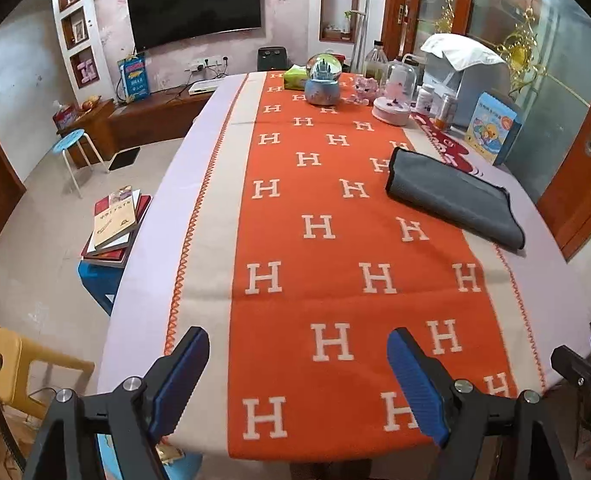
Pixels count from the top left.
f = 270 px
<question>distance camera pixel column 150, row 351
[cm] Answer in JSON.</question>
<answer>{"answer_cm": 27}</answer>
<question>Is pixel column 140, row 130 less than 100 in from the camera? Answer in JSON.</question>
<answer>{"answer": true}</answer>
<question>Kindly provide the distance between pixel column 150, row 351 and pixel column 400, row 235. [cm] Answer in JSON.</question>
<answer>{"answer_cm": 39}</answer>
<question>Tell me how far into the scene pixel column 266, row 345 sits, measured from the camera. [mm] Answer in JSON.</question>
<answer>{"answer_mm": 284}</answer>
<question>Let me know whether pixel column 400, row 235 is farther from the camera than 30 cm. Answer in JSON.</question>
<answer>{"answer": true}</answer>
